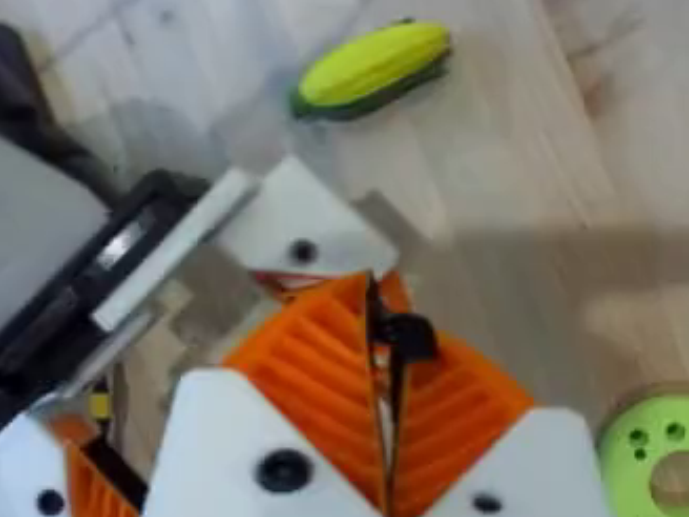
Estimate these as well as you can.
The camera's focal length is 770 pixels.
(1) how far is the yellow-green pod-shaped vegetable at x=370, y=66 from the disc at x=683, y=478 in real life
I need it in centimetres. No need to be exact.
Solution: 28 centimetres.
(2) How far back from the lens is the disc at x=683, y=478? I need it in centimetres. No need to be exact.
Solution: 42 centimetres.
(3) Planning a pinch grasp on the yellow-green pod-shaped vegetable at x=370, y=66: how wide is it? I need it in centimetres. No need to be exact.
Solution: 4 centimetres.
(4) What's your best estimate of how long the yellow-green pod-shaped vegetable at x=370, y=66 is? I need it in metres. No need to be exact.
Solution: 0.09 metres.
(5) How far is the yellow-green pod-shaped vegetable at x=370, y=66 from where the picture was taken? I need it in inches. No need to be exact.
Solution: 16 inches.
